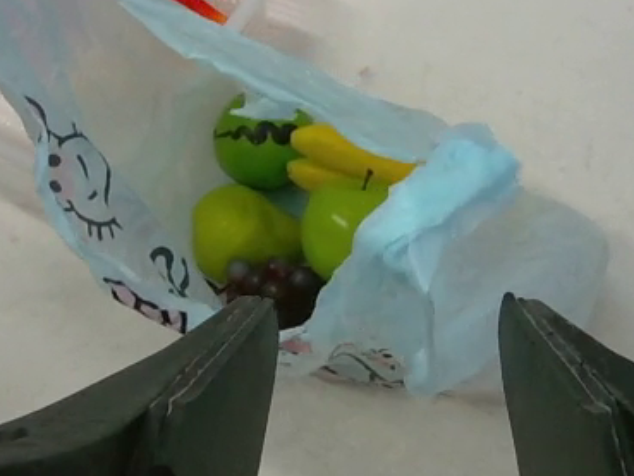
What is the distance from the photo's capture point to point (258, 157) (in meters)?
0.53

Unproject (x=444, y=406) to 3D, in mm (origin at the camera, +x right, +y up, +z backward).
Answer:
(89, -117, -470)

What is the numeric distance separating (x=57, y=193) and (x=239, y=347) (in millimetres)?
269

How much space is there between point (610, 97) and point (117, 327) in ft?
1.47

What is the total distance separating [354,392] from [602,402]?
1.380ft

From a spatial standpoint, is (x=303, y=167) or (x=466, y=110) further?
(x=466, y=110)

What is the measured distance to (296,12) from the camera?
0.68 meters

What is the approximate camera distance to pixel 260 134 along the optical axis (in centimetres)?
52.2

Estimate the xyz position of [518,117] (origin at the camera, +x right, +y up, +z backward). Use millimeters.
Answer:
(169, 101, -553)

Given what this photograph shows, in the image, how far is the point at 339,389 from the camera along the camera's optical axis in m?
0.50

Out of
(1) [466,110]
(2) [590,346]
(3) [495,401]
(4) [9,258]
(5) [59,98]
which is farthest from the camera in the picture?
(4) [9,258]

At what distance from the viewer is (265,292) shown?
468 millimetres

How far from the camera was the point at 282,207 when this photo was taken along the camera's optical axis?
0.56 metres

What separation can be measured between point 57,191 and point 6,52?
71 mm

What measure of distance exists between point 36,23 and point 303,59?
13.08 inches

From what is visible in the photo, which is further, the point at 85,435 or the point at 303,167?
the point at 303,167

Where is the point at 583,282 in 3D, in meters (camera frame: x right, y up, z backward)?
(0.193, -0.033, -0.475)

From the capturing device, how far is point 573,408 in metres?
0.09

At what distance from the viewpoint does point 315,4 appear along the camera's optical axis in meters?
0.68

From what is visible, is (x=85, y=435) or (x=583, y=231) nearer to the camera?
(x=85, y=435)

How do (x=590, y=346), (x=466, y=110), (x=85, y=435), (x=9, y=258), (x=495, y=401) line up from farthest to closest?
(x=9, y=258)
(x=466, y=110)
(x=495, y=401)
(x=590, y=346)
(x=85, y=435)

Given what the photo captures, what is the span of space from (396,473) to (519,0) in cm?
42.8

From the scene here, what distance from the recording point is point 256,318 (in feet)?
0.44
